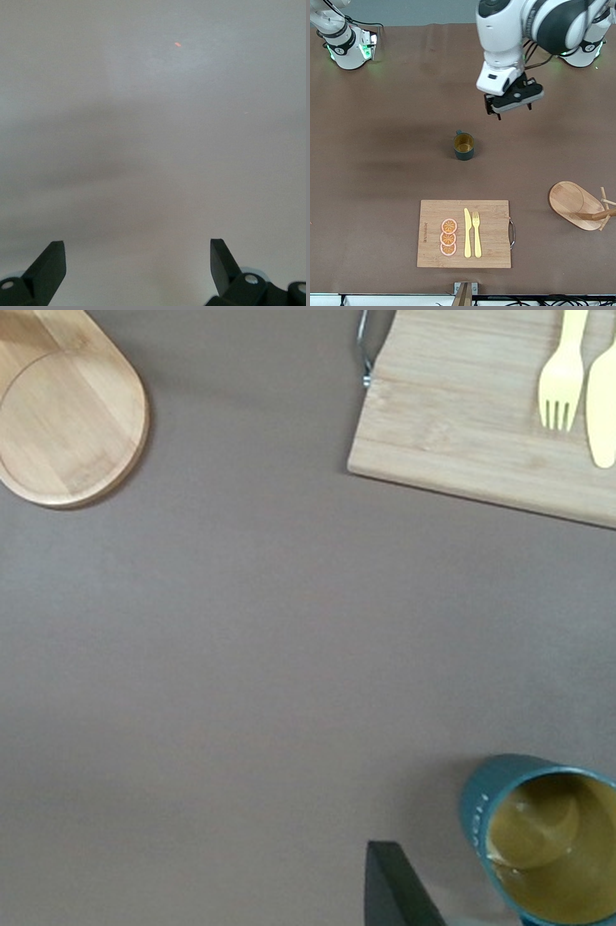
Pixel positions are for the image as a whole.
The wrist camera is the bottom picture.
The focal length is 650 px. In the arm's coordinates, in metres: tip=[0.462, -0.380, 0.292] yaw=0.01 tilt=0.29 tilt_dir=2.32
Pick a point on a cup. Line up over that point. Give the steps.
Cup: pixel (559, 851)
Spot straight below the gripper: (288, 772)
Error right in the image ≈ 0.172 m
Error up in the image ≈ -0.053 m
Image right, in the arm's axes = (cos(yaw), sin(yaw)) = (cos(0.01), sin(0.01)) = (1.000, 0.010)
Image up, in the arm's axes = (-sin(yaw), cos(yaw)) = (-0.010, 1.000)
Move = error right × image right + error up × image up = 0.172 × (1.000, 0.010) + (-0.053) × (-0.010, 1.000) = (0.173, -0.051) m
New position = tip + move = (0.462, -0.380) + (0.173, -0.051) = (0.635, -0.431) m
Length of the move = √(0.173² + (-0.051)²) = 0.180 m
Lined up before moving (within 0.02 m)? 0.180 ≥ 0.02, so no
